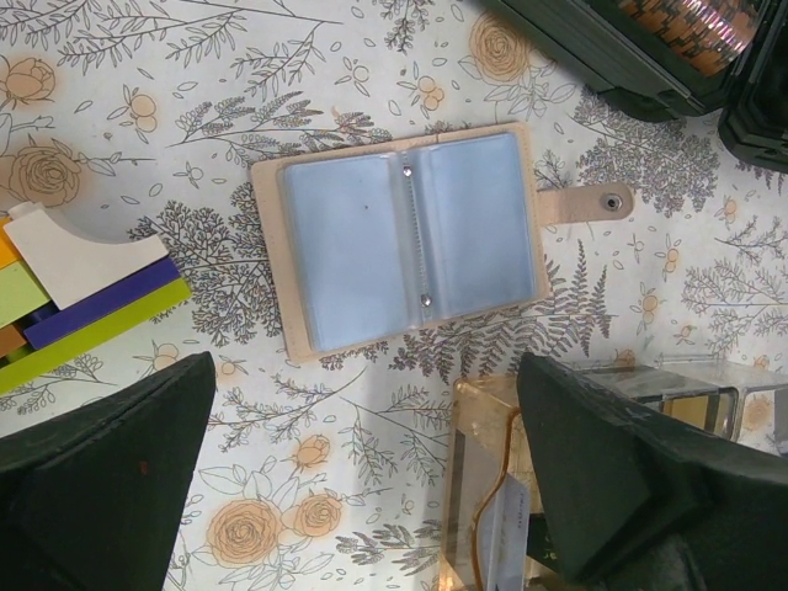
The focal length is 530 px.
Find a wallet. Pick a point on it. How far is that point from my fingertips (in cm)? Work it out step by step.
Where the fingertips would meet: pixel (369, 368), depth ~ 14.9 cm
Wallet: pixel (402, 221), depth ~ 27.9 cm
Forward = object depth - fingertip depth = 27.9 - 14.9 = 13.0 cm
Right of the fingertips ~ 1.5 cm
Down from the fingertips ~ -6.1 cm
Total distance = sqrt(forward**2 + right**2 + down**2) = sqrt(13.0**2 + 1.5**2 + (-6.1)**2) = 14.4 cm
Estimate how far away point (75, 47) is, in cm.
22.5
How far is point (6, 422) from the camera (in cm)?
24.0
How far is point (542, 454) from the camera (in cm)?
12.9
